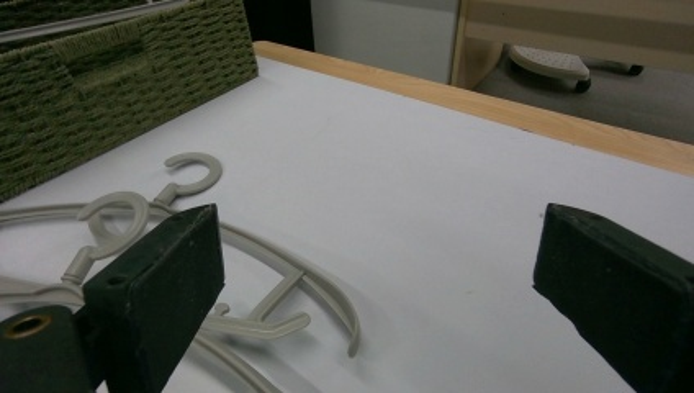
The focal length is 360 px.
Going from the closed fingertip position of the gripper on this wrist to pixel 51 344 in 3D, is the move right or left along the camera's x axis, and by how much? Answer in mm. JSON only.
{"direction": "left", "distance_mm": 53}

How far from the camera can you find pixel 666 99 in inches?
59.71

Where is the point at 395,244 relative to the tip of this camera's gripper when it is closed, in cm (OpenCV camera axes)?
(3.0, 3.2, 17.2)

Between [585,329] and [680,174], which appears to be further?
[680,174]

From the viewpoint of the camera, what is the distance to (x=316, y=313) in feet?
0.80

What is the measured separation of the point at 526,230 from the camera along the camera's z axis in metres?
0.29

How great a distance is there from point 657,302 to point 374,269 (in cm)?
21.1

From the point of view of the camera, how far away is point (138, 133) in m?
0.43

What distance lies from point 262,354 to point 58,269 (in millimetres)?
197

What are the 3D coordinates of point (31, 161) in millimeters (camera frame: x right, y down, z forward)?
(-322, -36, 362)

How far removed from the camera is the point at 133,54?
1.309 ft

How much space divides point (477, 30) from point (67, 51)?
4.464ft

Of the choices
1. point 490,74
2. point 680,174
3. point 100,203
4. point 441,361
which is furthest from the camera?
point 490,74

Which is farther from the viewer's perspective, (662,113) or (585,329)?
(662,113)

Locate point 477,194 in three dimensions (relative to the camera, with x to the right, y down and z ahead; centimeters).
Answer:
(11.8, -0.2, 32.0)

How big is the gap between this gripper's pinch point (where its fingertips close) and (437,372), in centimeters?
14.7

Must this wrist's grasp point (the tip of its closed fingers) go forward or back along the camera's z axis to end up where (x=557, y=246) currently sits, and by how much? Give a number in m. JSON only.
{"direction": "back", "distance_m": 0.025}

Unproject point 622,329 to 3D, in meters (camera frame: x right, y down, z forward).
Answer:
(0.056, 0.027, 0.071)

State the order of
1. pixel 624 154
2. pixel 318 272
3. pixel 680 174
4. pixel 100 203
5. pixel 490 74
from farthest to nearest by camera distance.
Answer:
pixel 490 74 > pixel 624 154 > pixel 680 174 > pixel 100 203 > pixel 318 272

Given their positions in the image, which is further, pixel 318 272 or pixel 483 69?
pixel 483 69

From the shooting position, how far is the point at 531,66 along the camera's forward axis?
1.65m

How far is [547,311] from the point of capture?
23.3 cm

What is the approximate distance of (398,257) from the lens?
0.28 meters

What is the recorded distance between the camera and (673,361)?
0.204 ft

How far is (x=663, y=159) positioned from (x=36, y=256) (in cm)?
59.6

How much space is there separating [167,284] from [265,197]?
271mm

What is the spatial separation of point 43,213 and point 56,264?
0.229 ft
